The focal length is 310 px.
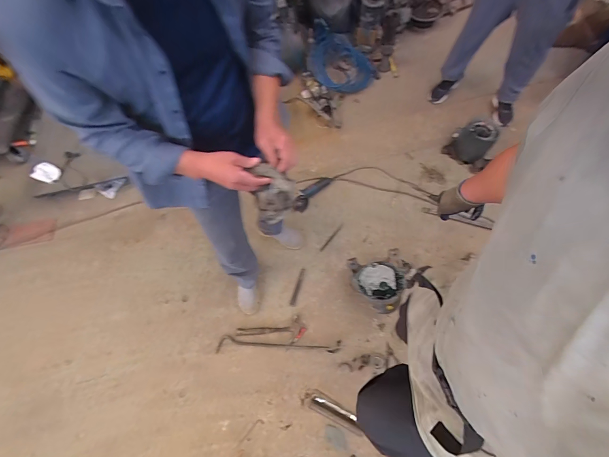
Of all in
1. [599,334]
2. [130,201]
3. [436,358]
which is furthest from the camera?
[130,201]

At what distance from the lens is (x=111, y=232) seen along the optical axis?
1693 mm

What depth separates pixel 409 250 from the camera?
1521 mm

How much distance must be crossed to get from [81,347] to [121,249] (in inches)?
19.89

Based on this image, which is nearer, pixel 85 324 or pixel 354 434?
pixel 354 434

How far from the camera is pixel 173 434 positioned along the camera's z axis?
51.75 inches

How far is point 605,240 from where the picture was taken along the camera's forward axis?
205 millimetres

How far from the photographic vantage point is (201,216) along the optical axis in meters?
1.008

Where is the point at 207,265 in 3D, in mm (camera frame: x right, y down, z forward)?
(-508, 193, 1606)

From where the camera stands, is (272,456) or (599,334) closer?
(599,334)

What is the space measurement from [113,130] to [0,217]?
1.889 metres

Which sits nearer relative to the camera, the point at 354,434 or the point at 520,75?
the point at 354,434

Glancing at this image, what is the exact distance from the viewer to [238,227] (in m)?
1.141

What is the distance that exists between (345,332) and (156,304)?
3.098 feet

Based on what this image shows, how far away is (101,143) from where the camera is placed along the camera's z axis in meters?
0.636

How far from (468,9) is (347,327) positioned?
64.66 inches

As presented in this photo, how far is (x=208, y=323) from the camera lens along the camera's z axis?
1.469 meters

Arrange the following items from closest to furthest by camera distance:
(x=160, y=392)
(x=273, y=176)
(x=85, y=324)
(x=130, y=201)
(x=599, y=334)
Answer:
(x=599, y=334) < (x=273, y=176) < (x=160, y=392) < (x=85, y=324) < (x=130, y=201)

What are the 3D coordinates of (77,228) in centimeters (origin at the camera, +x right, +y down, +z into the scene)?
(-127.9, -0.1, 171.7)

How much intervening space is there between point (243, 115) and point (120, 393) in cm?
136.9

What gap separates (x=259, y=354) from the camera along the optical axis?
1.391m

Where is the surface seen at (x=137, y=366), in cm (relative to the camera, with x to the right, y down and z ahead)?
(-77.7, 64.1, 141.9)

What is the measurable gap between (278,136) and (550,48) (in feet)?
4.925
